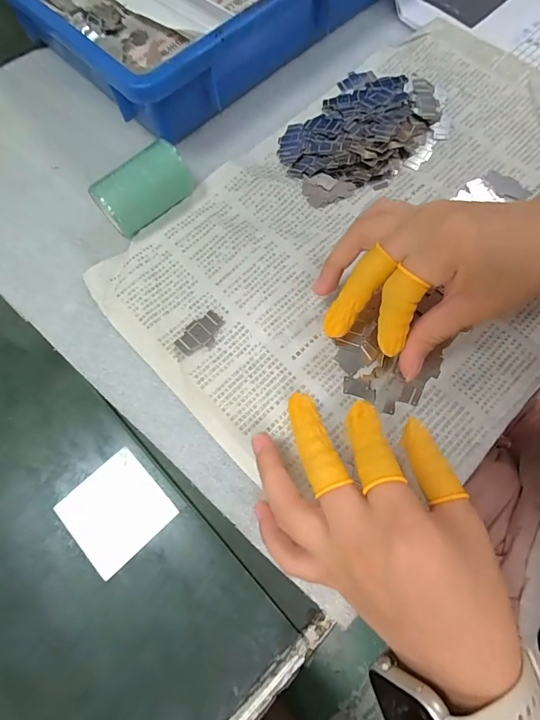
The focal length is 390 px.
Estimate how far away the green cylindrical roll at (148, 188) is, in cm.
28.6
